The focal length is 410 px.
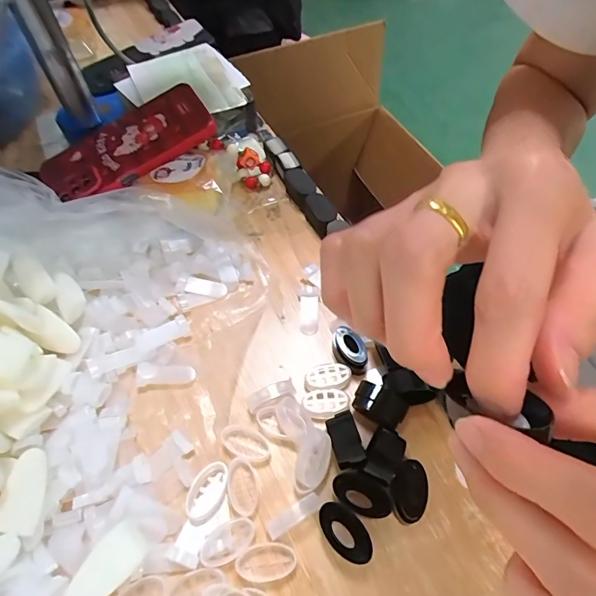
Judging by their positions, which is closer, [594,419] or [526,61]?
[594,419]

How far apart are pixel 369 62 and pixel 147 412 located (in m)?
0.926

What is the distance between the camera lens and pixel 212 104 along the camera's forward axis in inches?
16.28

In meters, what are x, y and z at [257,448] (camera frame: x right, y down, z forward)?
(-0.026, 0.097, 0.262)

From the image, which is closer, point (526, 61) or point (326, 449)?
point (326, 449)

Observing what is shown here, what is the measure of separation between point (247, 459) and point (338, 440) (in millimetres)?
58

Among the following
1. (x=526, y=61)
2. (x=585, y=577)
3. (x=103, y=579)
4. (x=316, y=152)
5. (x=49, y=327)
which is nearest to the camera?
(x=585, y=577)

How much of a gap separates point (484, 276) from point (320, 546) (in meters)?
0.186

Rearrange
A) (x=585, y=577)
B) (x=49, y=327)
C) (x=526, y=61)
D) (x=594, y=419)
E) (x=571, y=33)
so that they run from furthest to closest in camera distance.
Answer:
(x=526, y=61) > (x=49, y=327) > (x=571, y=33) > (x=594, y=419) > (x=585, y=577)

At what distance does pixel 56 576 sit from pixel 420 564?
19.8 cm

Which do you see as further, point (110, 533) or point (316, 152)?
point (316, 152)

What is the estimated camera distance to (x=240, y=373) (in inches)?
11.53

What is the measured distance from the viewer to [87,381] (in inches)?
11.01

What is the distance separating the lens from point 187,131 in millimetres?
360

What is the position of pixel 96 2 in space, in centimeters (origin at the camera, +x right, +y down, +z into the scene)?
(-30.2, -44.3, 61.1)

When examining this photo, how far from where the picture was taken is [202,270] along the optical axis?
13.22 inches

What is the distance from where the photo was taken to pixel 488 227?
138 millimetres

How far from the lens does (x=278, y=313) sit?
318 mm

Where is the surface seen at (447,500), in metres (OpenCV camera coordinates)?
(0.090, 0.121, 0.244)

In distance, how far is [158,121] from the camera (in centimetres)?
37.3

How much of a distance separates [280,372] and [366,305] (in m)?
0.165

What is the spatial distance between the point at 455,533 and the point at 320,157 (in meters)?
0.897

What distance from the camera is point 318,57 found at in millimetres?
822
